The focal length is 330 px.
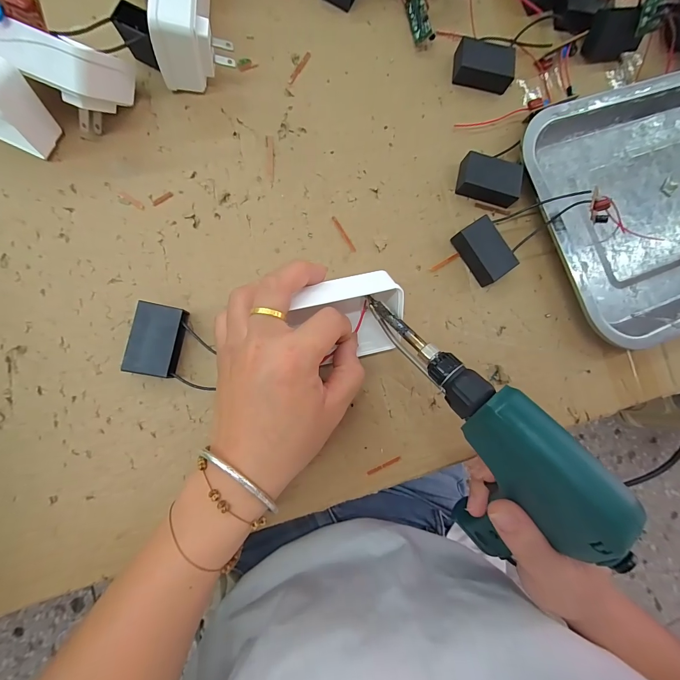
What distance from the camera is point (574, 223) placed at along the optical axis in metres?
0.28

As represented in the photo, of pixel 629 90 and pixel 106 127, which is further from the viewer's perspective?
pixel 629 90

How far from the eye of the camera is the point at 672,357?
11.12 inches

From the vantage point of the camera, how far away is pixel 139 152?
24.2 cm

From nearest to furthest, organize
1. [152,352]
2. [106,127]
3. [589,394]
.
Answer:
[152,352], [106,127], [589,394]

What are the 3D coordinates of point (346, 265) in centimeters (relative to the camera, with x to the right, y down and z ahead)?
(0.5, -5.8, 25.5)

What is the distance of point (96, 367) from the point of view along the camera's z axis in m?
0.22

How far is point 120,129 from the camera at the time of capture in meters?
0.24

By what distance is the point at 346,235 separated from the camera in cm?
25.6

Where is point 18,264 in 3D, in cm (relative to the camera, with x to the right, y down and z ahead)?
(-22.0, -5.2, 22.3)

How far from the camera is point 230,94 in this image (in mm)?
256

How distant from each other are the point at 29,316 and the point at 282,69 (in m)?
0.26

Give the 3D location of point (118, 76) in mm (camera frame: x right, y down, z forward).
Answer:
(-148, -175, 217)

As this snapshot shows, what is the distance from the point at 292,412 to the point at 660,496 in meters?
1.65

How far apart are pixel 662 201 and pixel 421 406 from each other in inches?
11.58

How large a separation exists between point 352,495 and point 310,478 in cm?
3.3

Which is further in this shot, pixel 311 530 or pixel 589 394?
pixel 311 530

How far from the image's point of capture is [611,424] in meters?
1.19

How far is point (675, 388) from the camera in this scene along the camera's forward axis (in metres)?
0.28

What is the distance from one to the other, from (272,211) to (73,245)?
14.2 centimetres

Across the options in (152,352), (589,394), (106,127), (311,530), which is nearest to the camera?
(152,352)

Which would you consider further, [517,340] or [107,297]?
[517,340]
